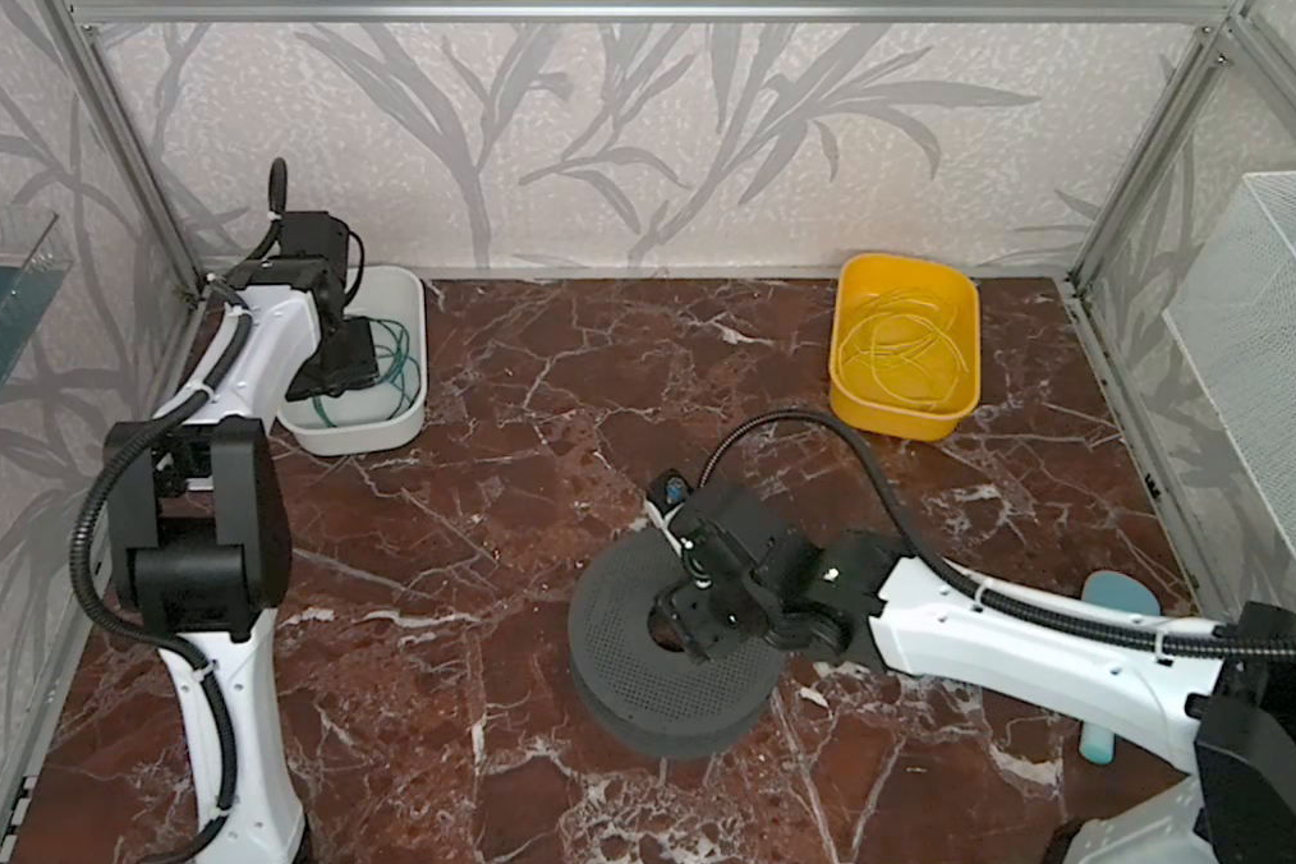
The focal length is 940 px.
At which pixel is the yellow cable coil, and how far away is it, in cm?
(910, 347), 113.5 cm
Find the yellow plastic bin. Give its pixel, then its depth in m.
(904, 354), 1.134 m
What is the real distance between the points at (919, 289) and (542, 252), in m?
0.49
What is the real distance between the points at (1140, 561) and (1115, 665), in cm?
58.4
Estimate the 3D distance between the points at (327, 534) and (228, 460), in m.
0.45
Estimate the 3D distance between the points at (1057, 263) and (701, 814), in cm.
87.5
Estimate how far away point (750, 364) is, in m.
1.15
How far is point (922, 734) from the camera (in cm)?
86.6
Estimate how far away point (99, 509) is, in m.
0.51
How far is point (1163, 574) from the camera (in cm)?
96.9
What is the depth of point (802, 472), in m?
1.05
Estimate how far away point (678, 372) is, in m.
1.14
